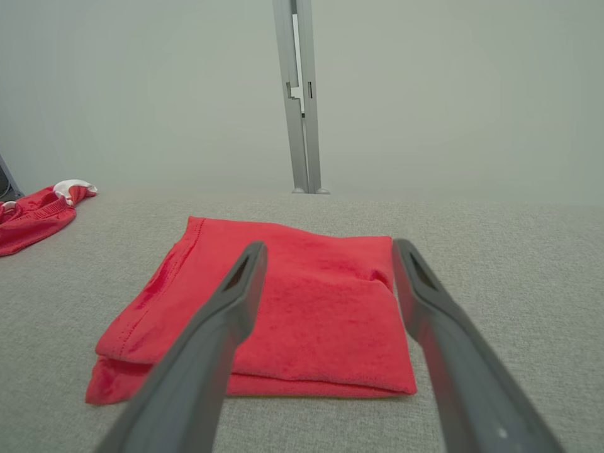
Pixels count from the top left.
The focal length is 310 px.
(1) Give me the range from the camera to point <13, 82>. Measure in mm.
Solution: 892
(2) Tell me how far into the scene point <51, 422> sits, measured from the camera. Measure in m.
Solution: 0.212
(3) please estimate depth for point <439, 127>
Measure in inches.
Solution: 26.9
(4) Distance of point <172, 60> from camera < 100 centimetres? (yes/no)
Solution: yes
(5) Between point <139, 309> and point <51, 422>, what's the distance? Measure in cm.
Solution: 9.1
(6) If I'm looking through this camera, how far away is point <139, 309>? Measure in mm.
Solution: 238
